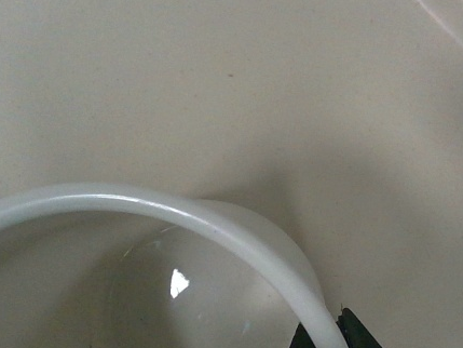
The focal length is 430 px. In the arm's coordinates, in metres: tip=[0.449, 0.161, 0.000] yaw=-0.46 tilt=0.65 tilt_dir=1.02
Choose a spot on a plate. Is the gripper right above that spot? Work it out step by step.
Plate: pixel (382, 151)
Where the gripper would land: (281, 299)
Offset right in the image ≈ 0.040 m
Offset up in the image ≈ 0.060 m
Image right, in the arm's axes = (cos(yaw), sin(yaw)) = (cos(-0.46), sin(-0.46)) = (0.896, -0.444)
Image up, in the arm's axes = (-sin(yaw), cos(yaw)) = (0.444, 0.896)
Move = offset right × image right + offset up × image up = 0.040 × (0.896, -0.444) + 0.060 × (0.444, 0.896) = (0.062, 0.036) m
Target = tip + move = (0.449, 0.161) + (0.062, 0.036) = (0.511, 0.197) m
Distance to move = √(0.062² + 0.036²) = 0.072 m
Lined up (within 0.02 m)? 0.072 ≥ 0.02, so no
